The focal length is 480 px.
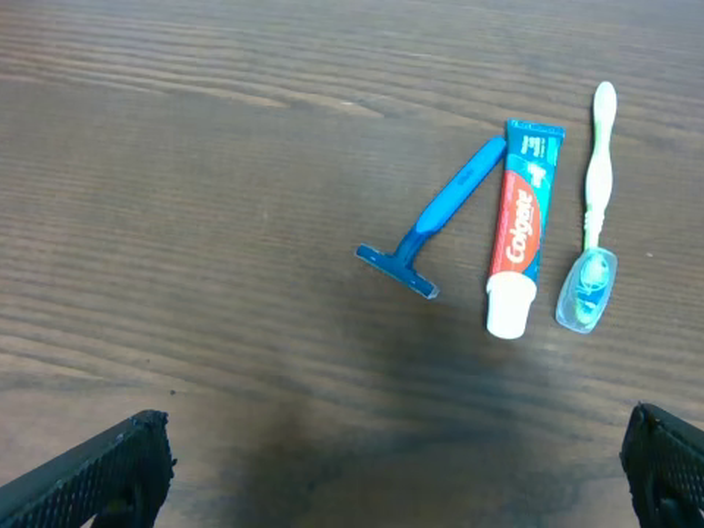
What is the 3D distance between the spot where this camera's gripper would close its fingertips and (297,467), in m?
0.10

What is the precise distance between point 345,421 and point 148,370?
8.7 centimetres

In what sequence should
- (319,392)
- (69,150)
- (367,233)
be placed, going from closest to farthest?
(319,392) < (367,233) < (69,150)

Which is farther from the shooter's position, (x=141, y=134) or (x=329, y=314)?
(x=141, y=134)

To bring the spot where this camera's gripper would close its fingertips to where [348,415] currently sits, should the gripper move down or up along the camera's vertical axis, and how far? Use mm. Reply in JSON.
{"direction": "down", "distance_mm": 28}

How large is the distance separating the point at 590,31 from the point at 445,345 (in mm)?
285

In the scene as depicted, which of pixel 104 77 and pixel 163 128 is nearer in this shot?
pixel 163 128

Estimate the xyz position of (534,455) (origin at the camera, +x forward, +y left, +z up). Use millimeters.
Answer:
(184, -73, -76)

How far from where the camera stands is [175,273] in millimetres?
235

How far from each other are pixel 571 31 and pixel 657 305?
23.3cm

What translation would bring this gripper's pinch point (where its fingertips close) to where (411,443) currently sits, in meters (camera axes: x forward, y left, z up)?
(0.093, -0.018, -0.038)

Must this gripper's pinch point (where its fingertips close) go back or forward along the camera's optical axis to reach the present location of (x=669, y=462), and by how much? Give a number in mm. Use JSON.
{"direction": "back", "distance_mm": 19}

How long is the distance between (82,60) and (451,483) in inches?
13.58

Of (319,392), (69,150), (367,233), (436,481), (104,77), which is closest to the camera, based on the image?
(436,481)

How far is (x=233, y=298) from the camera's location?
8.94 inches

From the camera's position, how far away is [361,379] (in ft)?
0.67

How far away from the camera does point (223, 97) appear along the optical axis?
1.006ft

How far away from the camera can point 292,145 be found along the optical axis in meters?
0.28

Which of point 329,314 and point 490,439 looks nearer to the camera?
point 490,439

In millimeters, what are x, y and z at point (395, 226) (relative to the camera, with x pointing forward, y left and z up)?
(247, -23, 19)

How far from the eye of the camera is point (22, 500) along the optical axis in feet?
0.21

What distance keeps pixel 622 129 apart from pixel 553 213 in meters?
0.09

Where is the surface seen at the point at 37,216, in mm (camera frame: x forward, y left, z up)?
(257, 162, 25)

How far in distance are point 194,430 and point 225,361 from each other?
0.098ft

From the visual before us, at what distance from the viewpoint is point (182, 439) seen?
0.19m

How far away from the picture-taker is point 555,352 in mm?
207

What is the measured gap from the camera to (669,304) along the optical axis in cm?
21.7
